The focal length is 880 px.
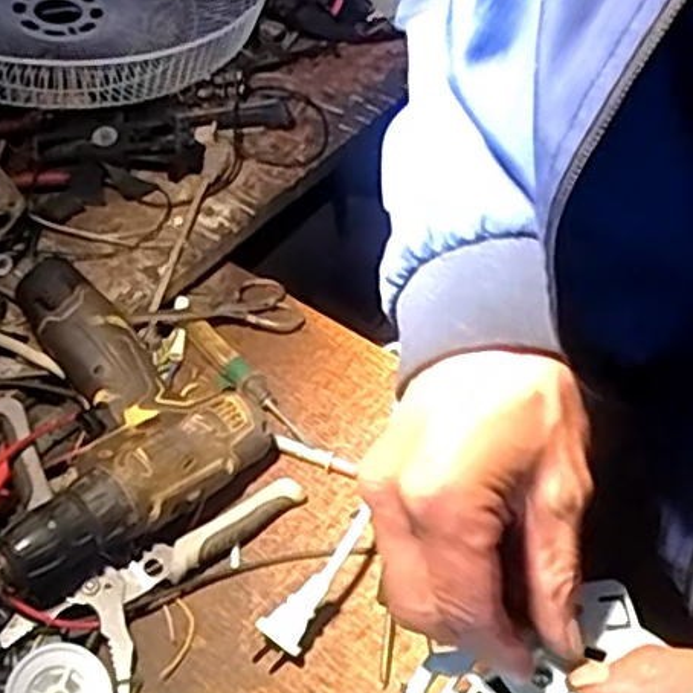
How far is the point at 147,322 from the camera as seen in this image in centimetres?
63.0

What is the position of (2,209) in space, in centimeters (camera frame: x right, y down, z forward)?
(-25.6, -10.2, 63.6)

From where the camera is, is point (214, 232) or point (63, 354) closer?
point (63, 354)

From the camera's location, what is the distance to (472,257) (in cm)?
33.9

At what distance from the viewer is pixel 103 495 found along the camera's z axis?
1.536 feet

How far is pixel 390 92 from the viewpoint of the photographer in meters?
0.831

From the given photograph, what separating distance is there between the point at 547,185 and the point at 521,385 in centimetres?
7.8

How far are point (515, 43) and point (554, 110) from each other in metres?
0.060

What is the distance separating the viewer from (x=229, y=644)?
18.86 inches

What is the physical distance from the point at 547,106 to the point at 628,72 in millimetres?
23

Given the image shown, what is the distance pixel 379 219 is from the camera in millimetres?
1519

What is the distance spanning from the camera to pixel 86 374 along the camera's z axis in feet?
1.785

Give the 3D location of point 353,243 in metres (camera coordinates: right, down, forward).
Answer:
(0.009, -0.172, 1.499)

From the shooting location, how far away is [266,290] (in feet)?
2.236

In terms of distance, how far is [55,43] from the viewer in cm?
81.8

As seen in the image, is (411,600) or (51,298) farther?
(51,298)

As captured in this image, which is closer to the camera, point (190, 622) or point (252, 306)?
point (190, 622)

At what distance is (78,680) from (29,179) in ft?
1.449

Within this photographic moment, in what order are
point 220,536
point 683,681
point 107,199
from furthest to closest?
point 107,199 → point 220,536 → point 683,681

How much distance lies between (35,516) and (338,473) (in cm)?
19.4

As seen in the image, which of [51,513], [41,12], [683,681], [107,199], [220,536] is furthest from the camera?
[41,12]

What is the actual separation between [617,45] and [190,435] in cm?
33.8

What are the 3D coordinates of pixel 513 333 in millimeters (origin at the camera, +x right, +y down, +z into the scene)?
(58, -4, 319)
